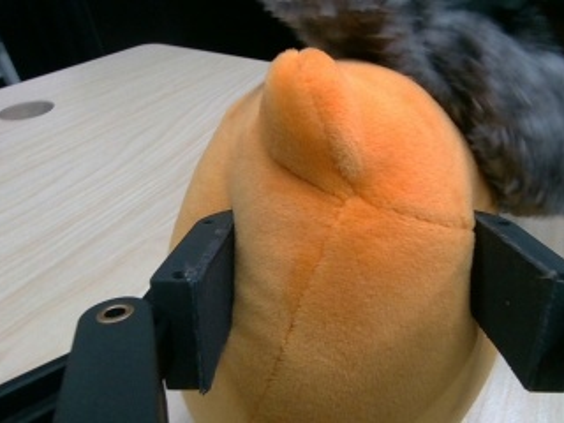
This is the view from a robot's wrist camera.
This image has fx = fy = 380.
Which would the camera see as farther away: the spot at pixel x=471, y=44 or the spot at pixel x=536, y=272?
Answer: spot at pixel x=471, y=44
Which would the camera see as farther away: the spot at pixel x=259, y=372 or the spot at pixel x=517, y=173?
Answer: spot at pixel x=517, y=173
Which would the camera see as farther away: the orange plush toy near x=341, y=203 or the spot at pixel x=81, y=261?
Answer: spot at pixel x=81, y=261
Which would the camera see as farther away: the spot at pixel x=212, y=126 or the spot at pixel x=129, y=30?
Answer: spot at pixel x=129, y=30
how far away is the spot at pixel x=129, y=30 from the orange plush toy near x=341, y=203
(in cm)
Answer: 147.8
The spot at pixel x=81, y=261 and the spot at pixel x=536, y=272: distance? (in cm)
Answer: 23.8
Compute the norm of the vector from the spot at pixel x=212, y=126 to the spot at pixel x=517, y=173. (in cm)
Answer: 30.7
